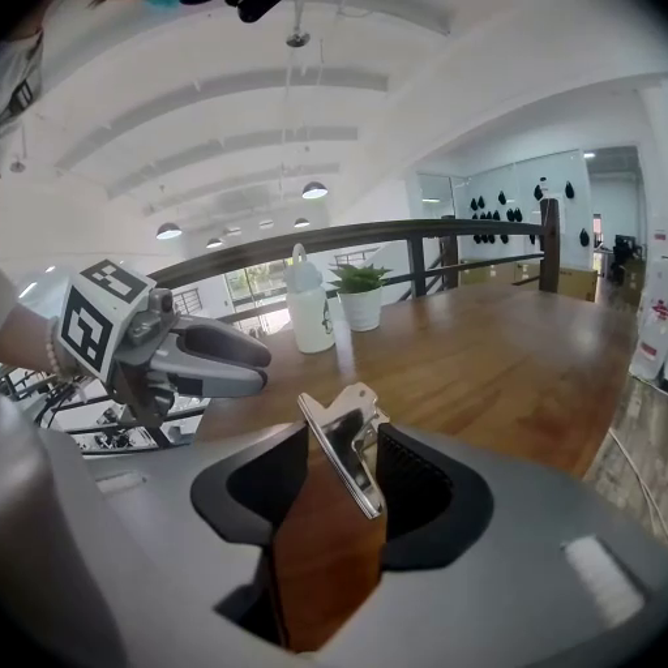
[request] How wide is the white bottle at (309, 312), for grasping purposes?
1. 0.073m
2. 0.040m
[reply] 1
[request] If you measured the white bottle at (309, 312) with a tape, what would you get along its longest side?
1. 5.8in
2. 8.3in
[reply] 2
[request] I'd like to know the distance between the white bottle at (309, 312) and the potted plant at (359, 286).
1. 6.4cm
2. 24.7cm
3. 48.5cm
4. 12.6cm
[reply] 4
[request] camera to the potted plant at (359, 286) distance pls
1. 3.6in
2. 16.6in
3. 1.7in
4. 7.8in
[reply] 2
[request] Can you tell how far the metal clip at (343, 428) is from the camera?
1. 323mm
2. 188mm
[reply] 2
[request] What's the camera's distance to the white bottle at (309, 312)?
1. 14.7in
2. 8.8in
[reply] 1
